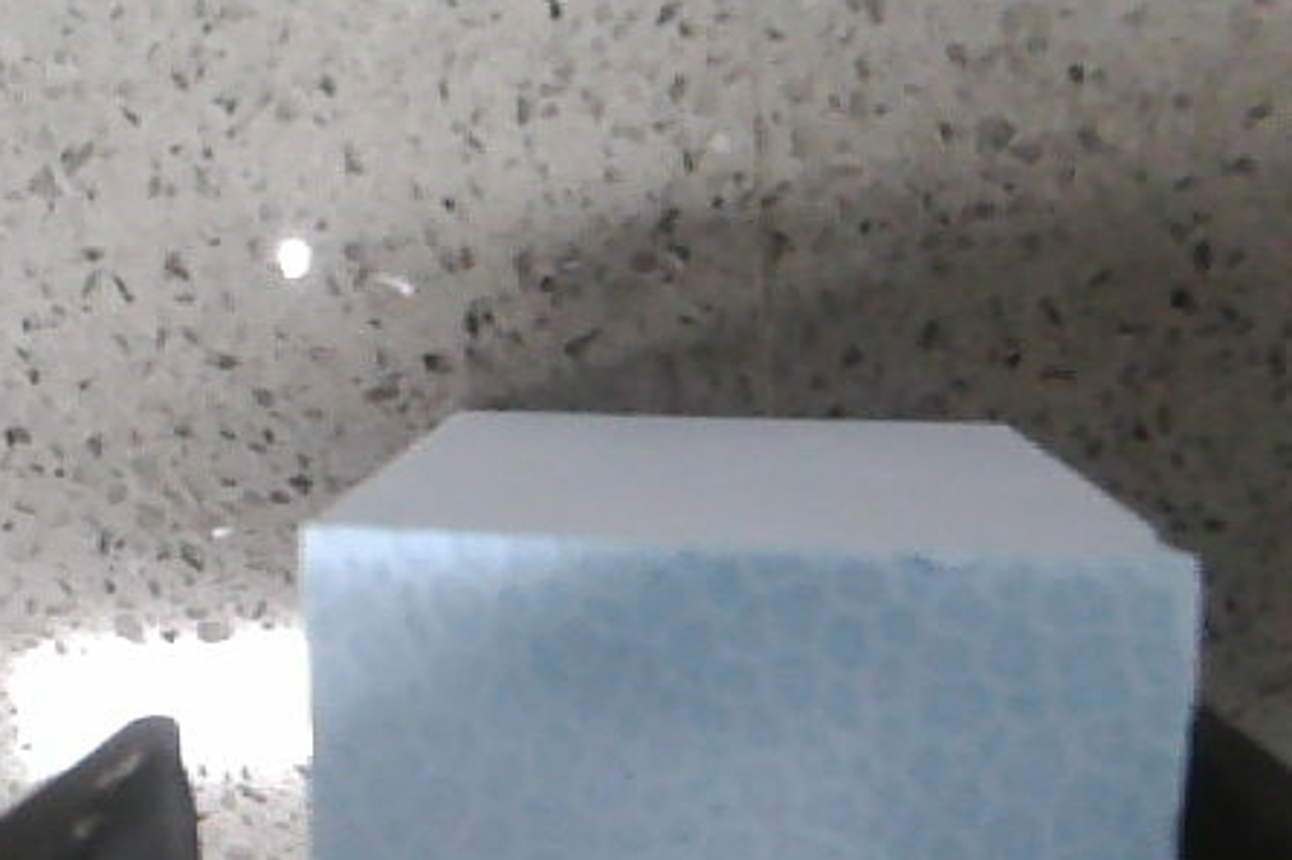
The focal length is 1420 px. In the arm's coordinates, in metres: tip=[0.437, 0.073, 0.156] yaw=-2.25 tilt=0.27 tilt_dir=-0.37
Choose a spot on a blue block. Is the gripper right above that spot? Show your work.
Blue block: pixel (754, 745)
Going straight down, the gripper lands at: (688, 812)
Offset right in the picture ≈ 0.006 m
Offset up in the picture ≈ 0.012 m
Picture right, in the arm's axes = (cos(yaw), sin(yaw)) = (cos(-2.25), sin(-2.25)) = (-0.628, -0.778)
Picture up, in the arm's axes = (-sin(yaw), cos(yaw)) = (0.778, -0.628)
Move = offset right × picture right + offset up × picture up = 0.006 × (-0.628, -0.778) + 0.012 × (0.778, -0.628) = (0.006, -0.012) m
Goal = tip + move = (0.437, 0.073) + (0.006, -0.012) = (0.443, 0.061) m
Distance to move = √(0.006² + (-0.012)²) = 0.013 m
Lined up (within 0.02 m)? 0.013 < 0.02, so yes
